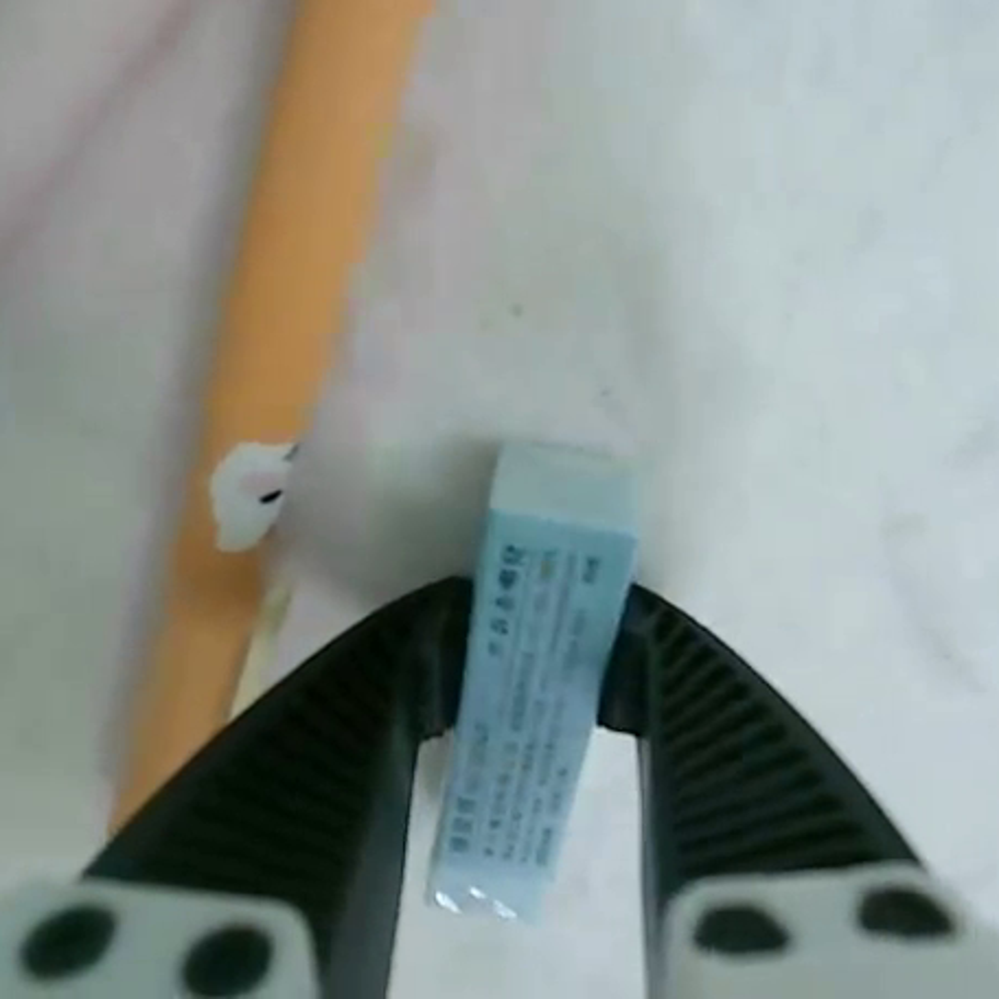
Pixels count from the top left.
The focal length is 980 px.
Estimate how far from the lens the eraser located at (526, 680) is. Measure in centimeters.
around 12.5 cm
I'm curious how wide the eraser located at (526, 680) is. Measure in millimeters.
around 18 mm
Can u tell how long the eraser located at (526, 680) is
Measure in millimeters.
around 69 mm
